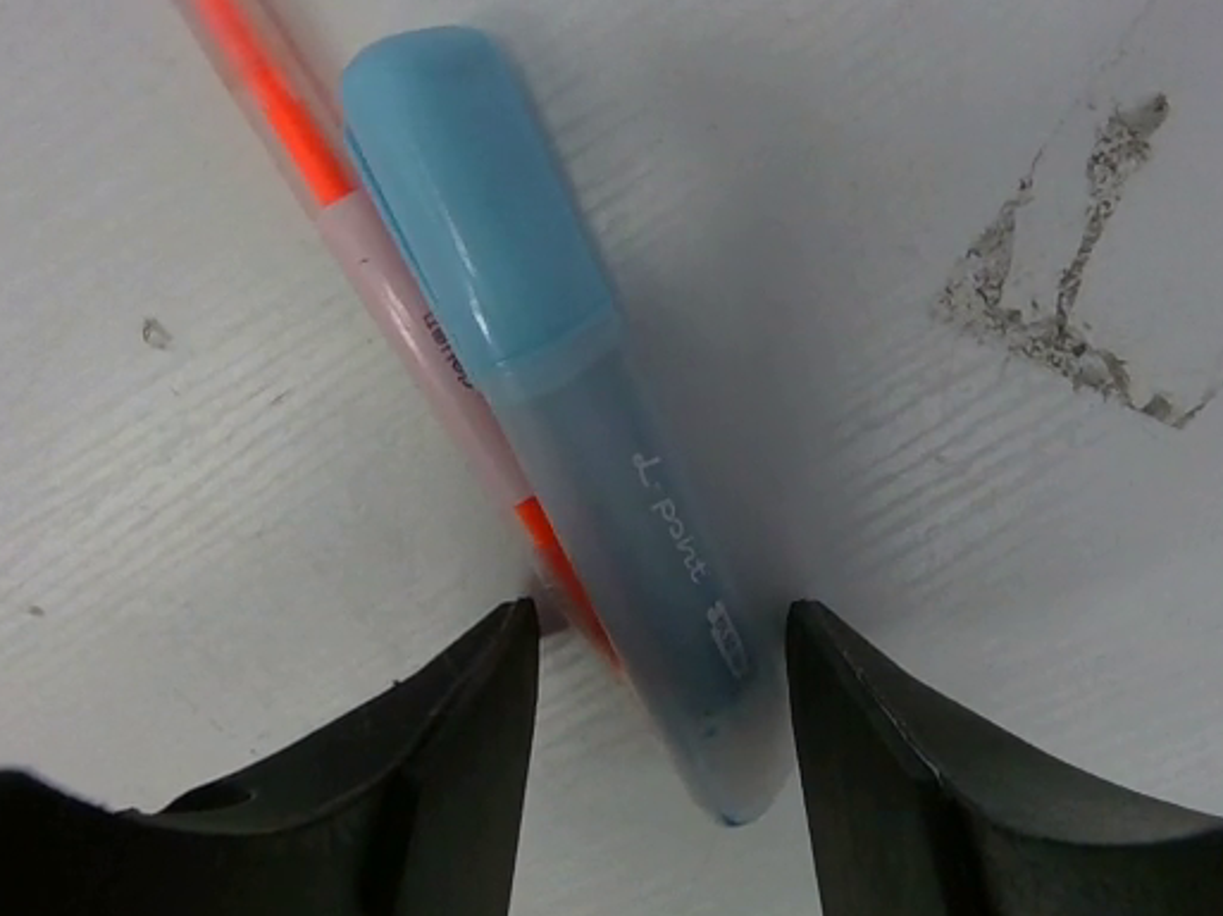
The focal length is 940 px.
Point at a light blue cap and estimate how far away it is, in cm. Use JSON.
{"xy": [449, 144], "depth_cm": 11.0}
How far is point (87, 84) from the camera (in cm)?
12.8
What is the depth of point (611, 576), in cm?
12.8
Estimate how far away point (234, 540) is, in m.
0.150
